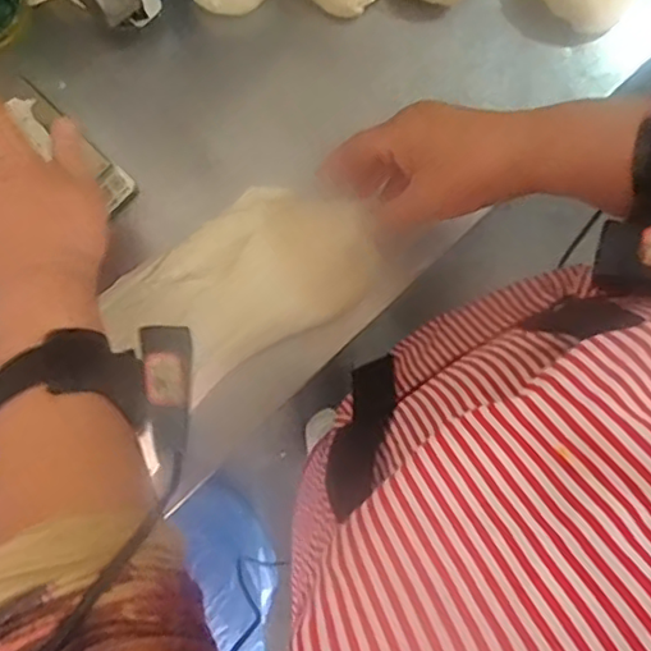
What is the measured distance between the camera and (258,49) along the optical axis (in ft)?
1.847

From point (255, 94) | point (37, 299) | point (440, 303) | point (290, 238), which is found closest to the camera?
point (37, 299)

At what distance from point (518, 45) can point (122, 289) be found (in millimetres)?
349

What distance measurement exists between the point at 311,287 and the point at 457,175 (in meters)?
0.127

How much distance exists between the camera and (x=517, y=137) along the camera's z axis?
1.265 feet

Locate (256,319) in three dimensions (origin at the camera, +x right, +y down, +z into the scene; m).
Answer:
(-0.047, -0.005, 0.473)

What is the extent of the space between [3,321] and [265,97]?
0.323 meters

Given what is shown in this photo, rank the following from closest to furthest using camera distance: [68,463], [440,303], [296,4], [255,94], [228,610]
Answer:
[68,463]
[296,4]
[255,94]
[228,610]
[440,303]

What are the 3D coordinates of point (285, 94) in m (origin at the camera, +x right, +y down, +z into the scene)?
(-0.034, -0.196, 0.586)

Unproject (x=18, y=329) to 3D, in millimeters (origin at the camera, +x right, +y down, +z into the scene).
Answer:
(-157, 2, 352)

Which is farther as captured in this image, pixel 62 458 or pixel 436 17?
pixel 436 17

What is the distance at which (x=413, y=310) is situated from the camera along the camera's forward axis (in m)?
1.311

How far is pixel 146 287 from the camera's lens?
45.8 cm

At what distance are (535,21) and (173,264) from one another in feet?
1.095

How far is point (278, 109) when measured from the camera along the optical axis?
59.6 centimetres

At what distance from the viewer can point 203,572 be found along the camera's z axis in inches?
34.71

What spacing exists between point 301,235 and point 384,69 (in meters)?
0.172

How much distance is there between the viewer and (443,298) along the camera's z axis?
1.291 m

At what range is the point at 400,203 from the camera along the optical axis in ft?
1.377

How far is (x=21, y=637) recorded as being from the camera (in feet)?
0.918

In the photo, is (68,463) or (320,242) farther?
(320,242)

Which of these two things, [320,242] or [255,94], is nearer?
[320,242]

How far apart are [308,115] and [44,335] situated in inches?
13.01
